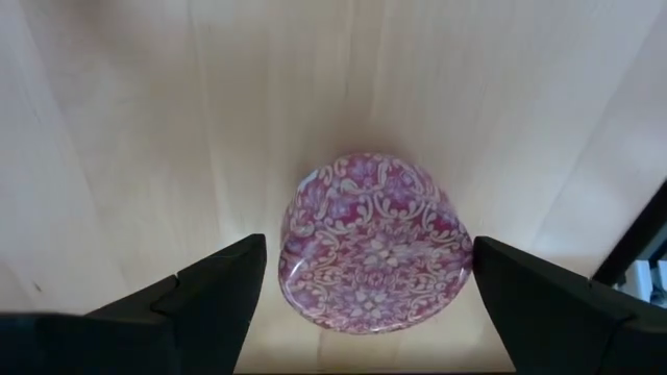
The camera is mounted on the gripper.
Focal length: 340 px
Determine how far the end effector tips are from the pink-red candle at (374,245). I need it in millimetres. around 18 millimetres
